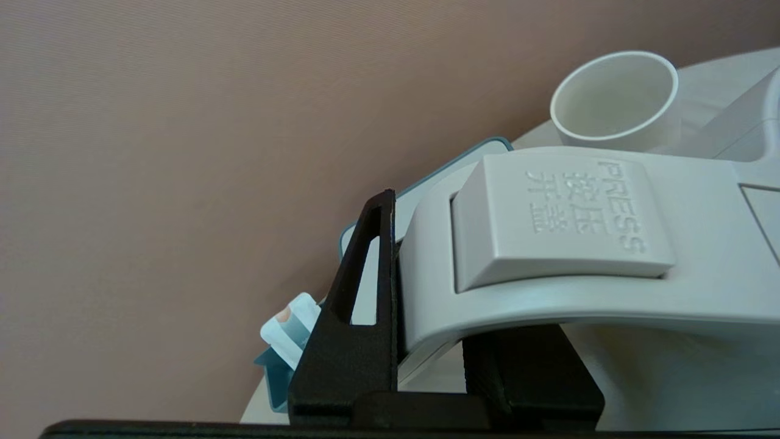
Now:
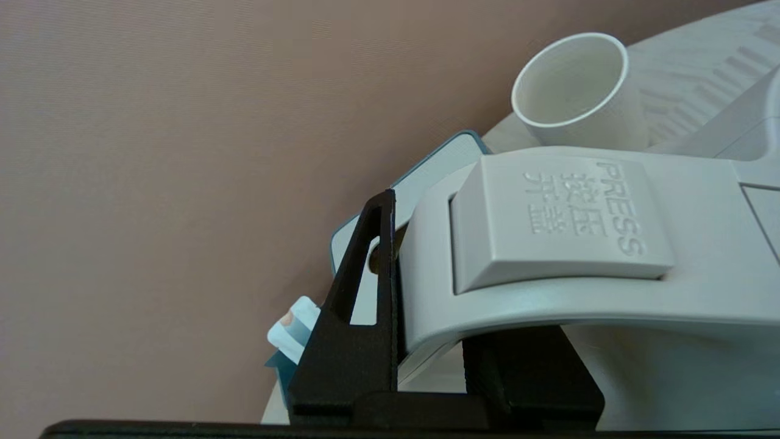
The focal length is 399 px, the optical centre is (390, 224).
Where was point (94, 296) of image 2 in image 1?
[84, 270]
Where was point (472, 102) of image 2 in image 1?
[500, 111]
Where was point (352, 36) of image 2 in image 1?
[393, 27]
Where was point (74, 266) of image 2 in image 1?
[68, 236]
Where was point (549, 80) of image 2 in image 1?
[590, 95]
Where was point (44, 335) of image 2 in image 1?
[24, 306]
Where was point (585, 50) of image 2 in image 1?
[632, 68]
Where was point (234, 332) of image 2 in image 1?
[225, 324]
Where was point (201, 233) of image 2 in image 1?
[207, 215]
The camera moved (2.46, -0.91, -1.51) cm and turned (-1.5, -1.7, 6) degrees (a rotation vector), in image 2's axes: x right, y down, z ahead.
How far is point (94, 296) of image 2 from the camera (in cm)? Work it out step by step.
In image 1: (84, 270)
Lens distortion: small
With the camera's turn undone = (84, 270) rotated by (1.5, 1.7, -6) degrees = (109, 289)
Parallax in x = 109 − 94 = 15 px
Pixels from centre = 109 − 390 = -281 px
Depth = (focal length × move right − pixels from centre × move ahead) / parallax = (399 × 2.46 − (-281) × (-1.51)) / 15 = (981.54 − 424.31) / 15 = 557.23 / 15 = 37.1 cm
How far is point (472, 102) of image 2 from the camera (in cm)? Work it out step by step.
In image 1: (500, 111)
Lens distortion: small
With the camera's turn undone = (500, 111) rotated by (1.5, 1.7, -6) degrees = (501, 87)
Parallax in x = 501 − 472 = 29 px
Pixels from centre = 501 − 390 = 111 px
Depth = (focal length × move right − pixels from centre × move ahead) / parallax = (399 × 2.46 − 111 × (-1.51)) / 29 = (981.54 − (-167.61)) / 29 = 1149.15 / 29 = 39.6 cm
